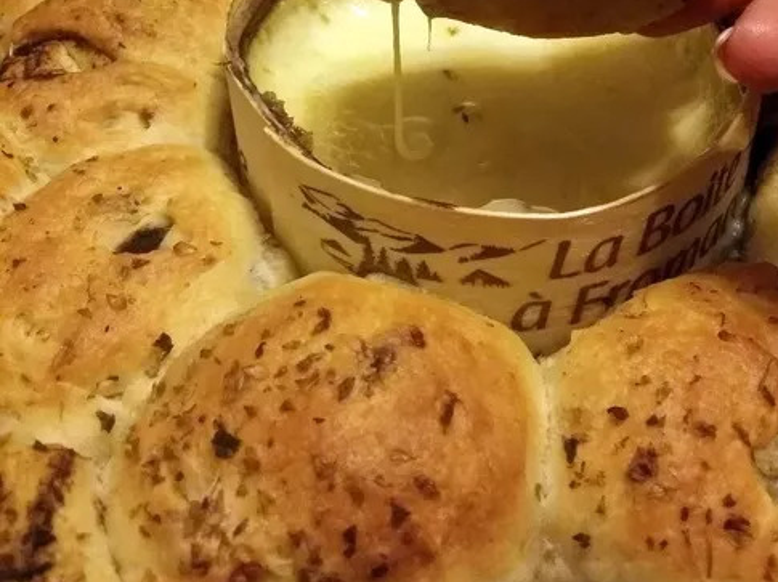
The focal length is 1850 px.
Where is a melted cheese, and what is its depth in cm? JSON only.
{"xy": [488, 103], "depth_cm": 36.5}
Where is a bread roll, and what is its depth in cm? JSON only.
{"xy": [332, 464], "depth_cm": 29.9}
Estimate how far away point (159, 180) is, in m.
0.34
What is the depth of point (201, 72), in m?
0.38
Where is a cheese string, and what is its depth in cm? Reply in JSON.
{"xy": [401, 122], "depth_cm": 35.5}
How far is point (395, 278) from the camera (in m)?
0.33
